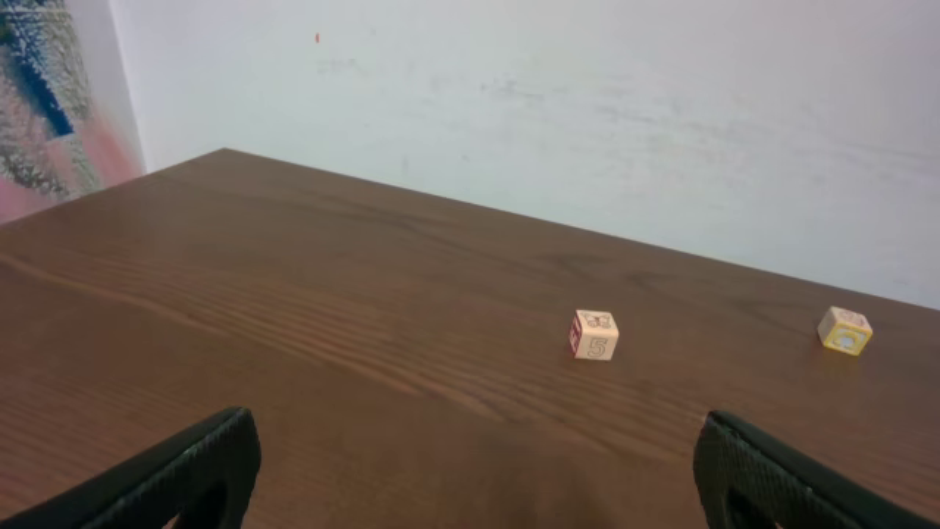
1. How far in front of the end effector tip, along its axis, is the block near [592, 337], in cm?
24.5 centimetres
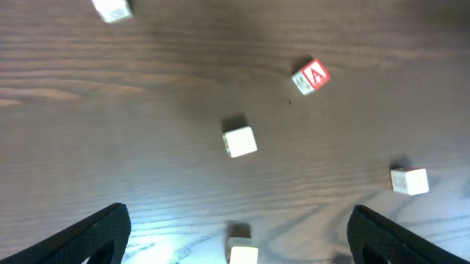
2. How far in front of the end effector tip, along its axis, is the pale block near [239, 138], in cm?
17.2 centimetres
